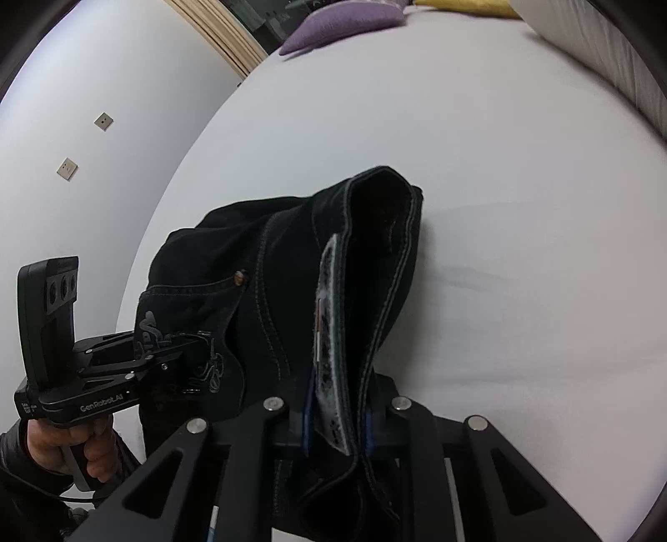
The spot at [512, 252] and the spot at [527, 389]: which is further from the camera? The spot at [512, 252]
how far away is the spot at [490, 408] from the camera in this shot 10.2 cm
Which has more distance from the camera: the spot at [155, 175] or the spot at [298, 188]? The spot at [155, 175]
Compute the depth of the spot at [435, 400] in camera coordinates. 11.5 cm
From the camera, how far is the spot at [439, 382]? 11.8 cm
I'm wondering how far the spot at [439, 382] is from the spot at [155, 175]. 140.9 cm
